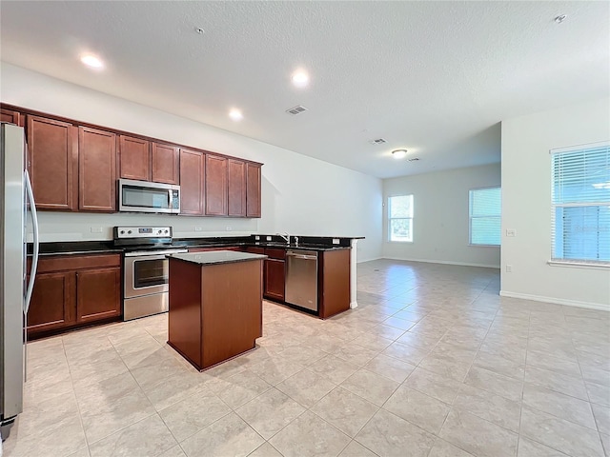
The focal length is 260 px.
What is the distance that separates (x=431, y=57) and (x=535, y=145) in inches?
115

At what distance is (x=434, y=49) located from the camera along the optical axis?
2.67 meters

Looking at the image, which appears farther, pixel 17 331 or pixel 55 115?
pixel 55 115

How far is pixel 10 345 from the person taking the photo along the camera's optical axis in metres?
1.53

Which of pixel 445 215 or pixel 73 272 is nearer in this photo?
pixel 73 272

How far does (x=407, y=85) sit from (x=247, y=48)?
80.4 inches

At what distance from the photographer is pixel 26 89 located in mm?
3053

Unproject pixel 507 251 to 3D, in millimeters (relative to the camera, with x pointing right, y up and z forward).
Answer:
(3542, -408, 4543)

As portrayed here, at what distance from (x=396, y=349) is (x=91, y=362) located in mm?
2807

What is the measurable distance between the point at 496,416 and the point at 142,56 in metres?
4.39

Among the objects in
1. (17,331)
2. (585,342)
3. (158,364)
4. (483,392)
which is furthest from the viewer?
(585,342)

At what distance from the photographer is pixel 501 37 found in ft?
8.15

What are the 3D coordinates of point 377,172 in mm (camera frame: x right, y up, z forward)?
(2478, 1895, 8828)

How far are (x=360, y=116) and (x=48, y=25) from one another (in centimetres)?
383

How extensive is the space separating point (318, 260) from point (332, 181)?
4.63 m

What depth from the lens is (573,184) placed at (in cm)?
409

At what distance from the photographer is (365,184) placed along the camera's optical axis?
29.7 feet

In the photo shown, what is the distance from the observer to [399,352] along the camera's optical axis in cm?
249

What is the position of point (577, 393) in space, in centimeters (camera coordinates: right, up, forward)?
(198, -120, 189)

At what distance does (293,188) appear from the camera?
6375 mm

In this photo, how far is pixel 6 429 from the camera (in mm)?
1525

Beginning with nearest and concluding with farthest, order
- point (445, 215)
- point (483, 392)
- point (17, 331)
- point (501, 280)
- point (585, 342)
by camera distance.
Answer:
point (17, 331), point (483, 392), point (585, 342), point (501, 280), point (445, 215)

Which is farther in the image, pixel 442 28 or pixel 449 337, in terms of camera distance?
pixel 449 337
